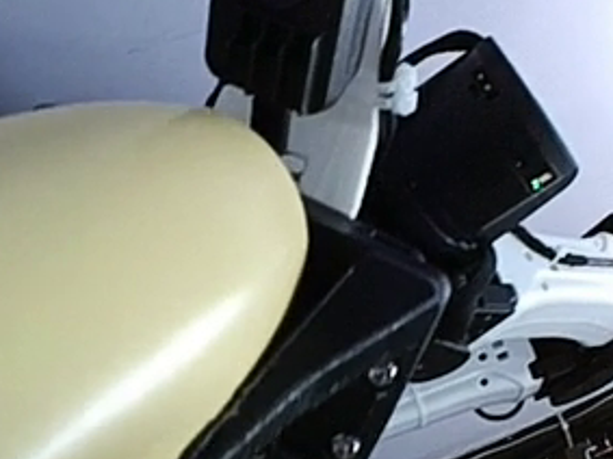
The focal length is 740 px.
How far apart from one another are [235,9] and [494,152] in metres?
0.117

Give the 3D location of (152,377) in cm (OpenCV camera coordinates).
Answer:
(-2.2, 2.2, 10.7)

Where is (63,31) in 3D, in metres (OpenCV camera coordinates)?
(-0.229, -0.191, 0.669)

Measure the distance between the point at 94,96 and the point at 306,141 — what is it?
546 mm

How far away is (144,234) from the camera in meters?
0.116

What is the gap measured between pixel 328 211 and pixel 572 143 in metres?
0.569

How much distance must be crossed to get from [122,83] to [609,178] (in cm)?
48.7

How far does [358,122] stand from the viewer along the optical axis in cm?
19.3

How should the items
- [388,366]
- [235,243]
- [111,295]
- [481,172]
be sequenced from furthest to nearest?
[481,172] → [388,366] → [235,243] → [111,295]

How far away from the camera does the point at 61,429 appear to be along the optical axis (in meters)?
0.091

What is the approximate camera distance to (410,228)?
0.854ft

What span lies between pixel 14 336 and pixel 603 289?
403mm

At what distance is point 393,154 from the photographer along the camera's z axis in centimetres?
25.7

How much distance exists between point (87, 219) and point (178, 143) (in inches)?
1.41

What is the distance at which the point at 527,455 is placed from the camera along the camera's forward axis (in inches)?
30.67

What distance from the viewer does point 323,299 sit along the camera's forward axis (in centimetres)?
16.2

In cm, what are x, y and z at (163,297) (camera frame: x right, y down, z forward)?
(-2.2, 1.1, 11.3)

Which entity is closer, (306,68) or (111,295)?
(111,295)

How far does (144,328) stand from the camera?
0.107 metres

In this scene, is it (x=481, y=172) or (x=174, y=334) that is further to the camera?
(x=481, y=172)

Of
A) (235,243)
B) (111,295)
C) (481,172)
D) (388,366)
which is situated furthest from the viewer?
(481,172)

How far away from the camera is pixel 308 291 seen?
0.533ft

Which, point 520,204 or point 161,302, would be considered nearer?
point 161,302
